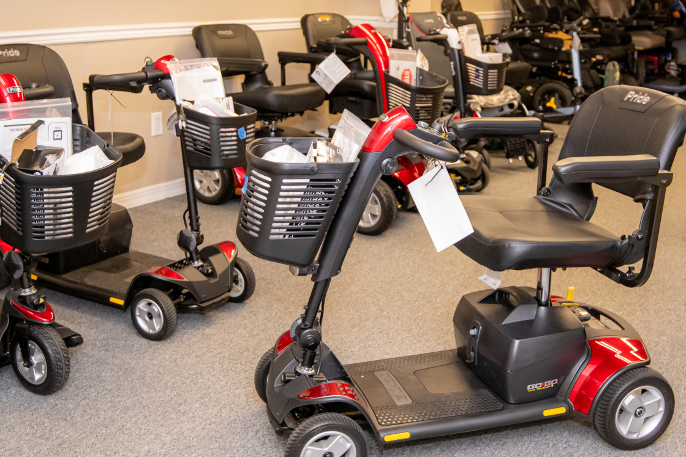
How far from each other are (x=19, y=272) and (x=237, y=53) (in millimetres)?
2453

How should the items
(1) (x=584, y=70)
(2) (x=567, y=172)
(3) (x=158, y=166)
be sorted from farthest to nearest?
1. (1) (x=584, y=70)
2. (3) (x=158, y=166)
3. (2) (x=567, y=172)

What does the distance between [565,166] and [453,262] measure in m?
1.77

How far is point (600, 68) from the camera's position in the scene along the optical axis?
7923mm

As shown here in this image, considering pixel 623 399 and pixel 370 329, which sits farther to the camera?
pixel 370 329

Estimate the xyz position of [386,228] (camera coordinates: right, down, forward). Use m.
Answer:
(0.23, 0.00, 4.14)

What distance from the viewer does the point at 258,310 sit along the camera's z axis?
325 cm

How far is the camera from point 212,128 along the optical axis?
2844 mm

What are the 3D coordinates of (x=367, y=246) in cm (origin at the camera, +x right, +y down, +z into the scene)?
(12, 9, 402)

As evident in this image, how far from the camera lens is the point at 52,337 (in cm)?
257

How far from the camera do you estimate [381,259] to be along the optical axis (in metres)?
3.83

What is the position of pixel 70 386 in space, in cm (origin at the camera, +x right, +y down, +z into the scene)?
(-89, 51, 270)

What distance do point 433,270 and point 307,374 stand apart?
5.31 feet

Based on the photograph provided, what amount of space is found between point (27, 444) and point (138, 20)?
9.00ft

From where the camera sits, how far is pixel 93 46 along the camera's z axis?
4.22m

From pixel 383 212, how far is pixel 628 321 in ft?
4.62

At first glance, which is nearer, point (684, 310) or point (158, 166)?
point (684, 310)

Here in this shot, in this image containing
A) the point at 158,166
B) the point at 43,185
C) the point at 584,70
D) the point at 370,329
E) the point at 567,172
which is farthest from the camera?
the point at 584,70

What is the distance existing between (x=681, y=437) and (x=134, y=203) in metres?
3.26

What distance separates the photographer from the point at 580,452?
231 cm

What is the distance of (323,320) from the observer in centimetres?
314

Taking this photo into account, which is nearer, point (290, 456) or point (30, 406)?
point (290, 456)

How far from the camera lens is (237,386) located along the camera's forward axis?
2683 millimetres
